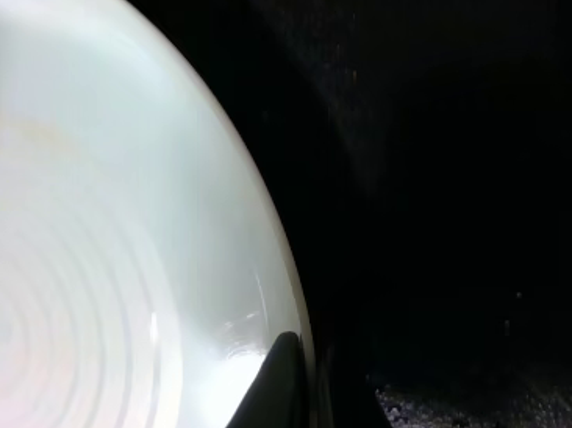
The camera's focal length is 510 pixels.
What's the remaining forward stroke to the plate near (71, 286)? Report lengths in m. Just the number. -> 0.022
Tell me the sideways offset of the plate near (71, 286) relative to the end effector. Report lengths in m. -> left by 0.052
